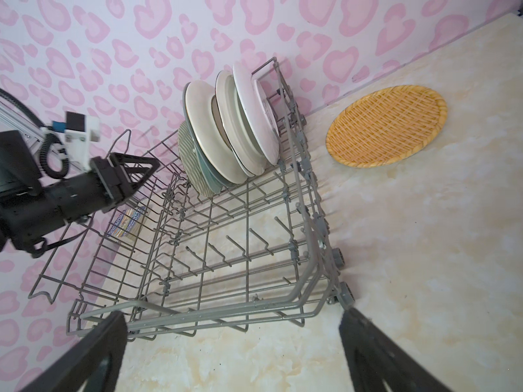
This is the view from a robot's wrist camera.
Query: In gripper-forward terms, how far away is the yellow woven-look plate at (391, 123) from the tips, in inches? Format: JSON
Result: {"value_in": 13.5}
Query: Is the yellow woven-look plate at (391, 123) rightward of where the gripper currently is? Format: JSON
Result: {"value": true}
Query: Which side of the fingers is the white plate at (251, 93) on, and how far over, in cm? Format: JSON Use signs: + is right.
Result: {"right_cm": 3.8}
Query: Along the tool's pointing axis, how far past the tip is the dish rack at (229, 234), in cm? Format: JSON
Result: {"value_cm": 34.0}
